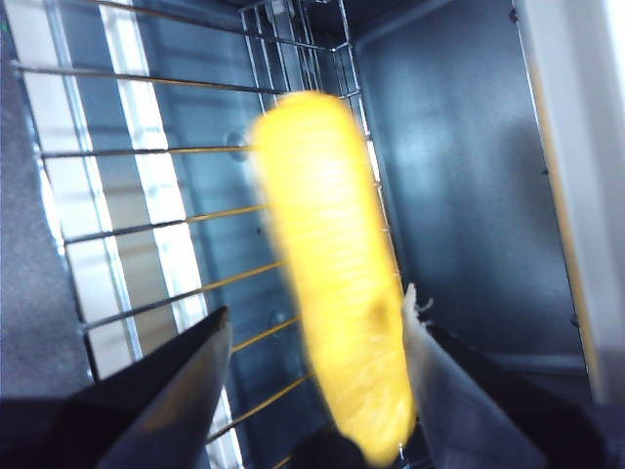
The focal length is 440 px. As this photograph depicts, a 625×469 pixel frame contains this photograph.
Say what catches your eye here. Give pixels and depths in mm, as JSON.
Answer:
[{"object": "corn", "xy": [337, 294], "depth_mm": 155}]

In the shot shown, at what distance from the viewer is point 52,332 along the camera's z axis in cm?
17.7

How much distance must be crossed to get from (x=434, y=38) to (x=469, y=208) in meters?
0.11

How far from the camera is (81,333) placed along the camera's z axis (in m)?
0.18

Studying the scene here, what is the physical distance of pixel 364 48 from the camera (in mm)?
316

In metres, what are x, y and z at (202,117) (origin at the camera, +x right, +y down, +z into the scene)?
(-0.064, -0.063, 0.241)

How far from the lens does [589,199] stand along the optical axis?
4.08 inches

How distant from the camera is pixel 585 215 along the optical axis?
105 millimetres

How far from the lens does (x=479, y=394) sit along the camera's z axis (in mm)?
85

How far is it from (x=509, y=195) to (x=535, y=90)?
18.4 cm

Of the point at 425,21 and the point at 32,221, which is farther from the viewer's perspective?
the point at 425,21

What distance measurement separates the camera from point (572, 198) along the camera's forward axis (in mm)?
105

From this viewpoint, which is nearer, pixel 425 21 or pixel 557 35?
pixel 557 35

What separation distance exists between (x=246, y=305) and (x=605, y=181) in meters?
0.19

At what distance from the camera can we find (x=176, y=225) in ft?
0.72

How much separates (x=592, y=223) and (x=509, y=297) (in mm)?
199

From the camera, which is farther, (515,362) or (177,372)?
(515,362)

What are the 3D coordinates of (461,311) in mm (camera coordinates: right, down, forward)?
(99, 55, 309)
